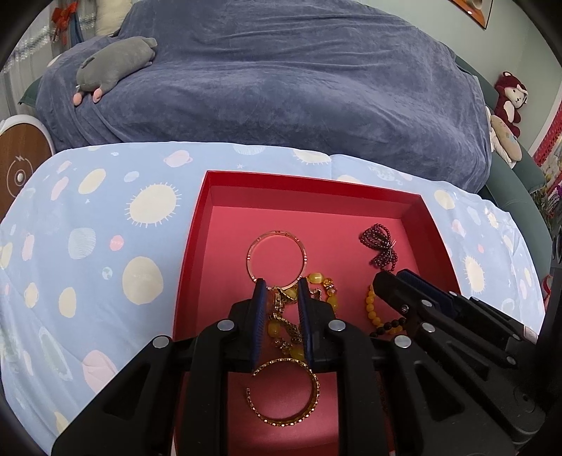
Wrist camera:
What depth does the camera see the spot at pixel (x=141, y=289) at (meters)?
0.160 meters
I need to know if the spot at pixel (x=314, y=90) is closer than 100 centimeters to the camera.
yes
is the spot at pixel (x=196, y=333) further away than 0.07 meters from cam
yes
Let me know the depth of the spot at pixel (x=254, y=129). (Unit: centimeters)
64.2 centimeters
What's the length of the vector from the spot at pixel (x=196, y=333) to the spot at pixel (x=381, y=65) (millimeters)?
1184 millimeters
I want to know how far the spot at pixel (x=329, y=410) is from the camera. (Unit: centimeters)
12.5 centimeters
